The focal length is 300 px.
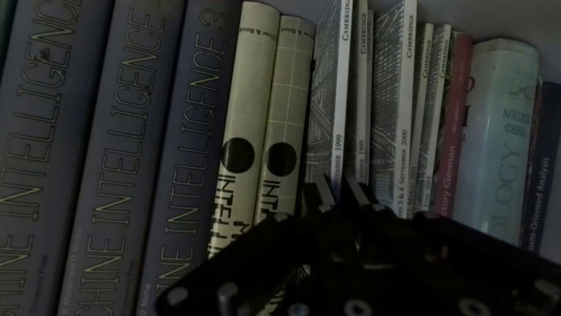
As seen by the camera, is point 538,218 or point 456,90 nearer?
point 456,90

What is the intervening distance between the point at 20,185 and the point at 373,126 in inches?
7.78

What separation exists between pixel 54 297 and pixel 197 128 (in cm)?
12.4

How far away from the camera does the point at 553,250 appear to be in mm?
242

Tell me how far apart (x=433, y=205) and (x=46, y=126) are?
22.4 centimetres

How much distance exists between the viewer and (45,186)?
16.0 centimetres

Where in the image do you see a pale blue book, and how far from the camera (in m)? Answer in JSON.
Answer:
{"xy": [501, 133], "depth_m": 0.185}

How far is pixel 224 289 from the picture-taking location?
84 mm

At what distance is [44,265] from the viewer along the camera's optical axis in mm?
163

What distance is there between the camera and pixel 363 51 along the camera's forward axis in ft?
0.576

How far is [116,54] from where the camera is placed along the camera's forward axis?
172 millimetres

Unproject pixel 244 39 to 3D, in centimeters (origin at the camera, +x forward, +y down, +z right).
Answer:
(20.0, -7.8, -2.4)

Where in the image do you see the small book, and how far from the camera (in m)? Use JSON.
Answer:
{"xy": [341, 101], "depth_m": 0.159}

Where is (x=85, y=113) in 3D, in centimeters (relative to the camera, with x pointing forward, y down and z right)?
(16.8, -2.5, -10.9)

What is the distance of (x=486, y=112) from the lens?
18.6 centimetres

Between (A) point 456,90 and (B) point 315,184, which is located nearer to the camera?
(B) point 315,184

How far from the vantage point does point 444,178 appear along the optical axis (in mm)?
189

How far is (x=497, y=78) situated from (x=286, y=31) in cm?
13.4

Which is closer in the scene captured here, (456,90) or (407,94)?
(407,94)
